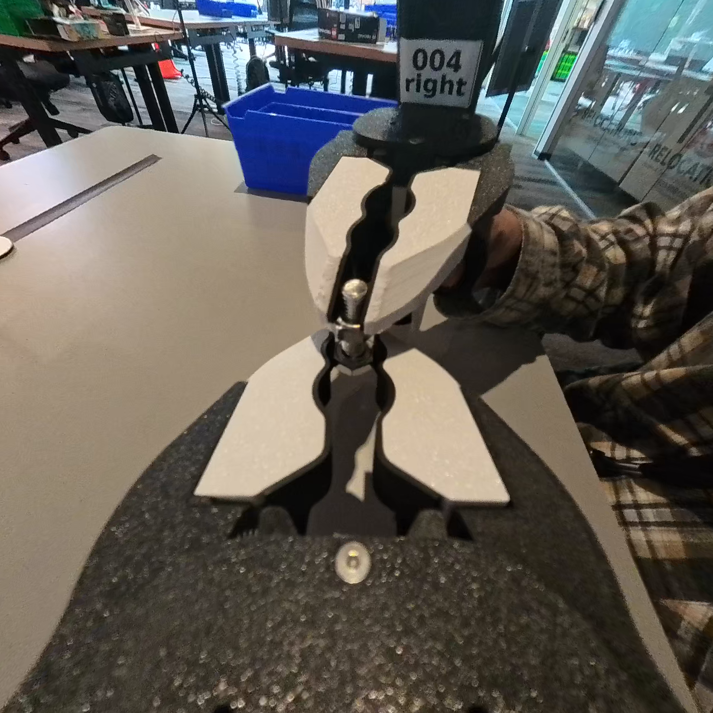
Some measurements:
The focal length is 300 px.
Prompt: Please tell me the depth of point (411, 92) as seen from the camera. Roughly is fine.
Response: about 16cm

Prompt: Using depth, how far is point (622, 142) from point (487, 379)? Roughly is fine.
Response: about 364cm

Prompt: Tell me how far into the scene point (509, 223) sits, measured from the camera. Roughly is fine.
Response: about 20cm

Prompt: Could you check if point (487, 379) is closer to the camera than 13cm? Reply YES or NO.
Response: NO

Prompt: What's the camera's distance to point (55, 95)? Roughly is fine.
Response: about 327cm

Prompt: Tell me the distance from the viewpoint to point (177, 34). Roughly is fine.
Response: about 211cm

